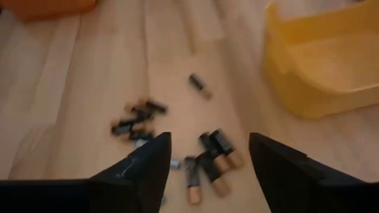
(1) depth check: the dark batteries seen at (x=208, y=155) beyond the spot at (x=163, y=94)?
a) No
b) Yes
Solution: a
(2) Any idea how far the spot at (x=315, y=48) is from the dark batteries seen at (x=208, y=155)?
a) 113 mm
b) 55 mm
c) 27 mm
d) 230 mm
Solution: d
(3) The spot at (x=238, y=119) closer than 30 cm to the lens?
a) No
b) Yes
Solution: b
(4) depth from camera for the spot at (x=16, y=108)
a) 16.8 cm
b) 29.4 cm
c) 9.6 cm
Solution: b
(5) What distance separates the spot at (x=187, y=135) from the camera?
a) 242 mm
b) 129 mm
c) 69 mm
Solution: a
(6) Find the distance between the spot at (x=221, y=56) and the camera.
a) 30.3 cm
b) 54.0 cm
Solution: a
